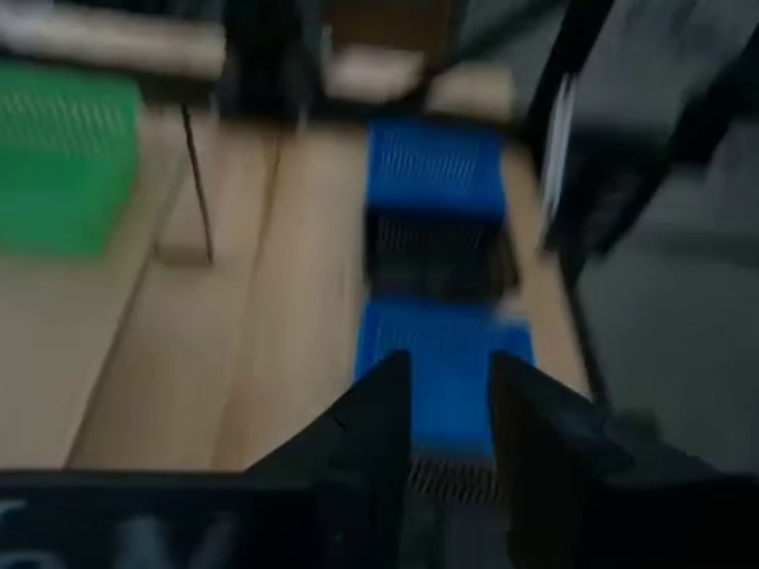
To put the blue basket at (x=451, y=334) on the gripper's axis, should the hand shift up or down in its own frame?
Down
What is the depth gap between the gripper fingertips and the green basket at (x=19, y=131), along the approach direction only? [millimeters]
~272 millimeters
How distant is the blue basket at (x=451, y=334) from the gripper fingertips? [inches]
~14.3 inches
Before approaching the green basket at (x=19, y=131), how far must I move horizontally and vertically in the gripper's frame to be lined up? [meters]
Left: 0.285 meters and up: 0.038 meters
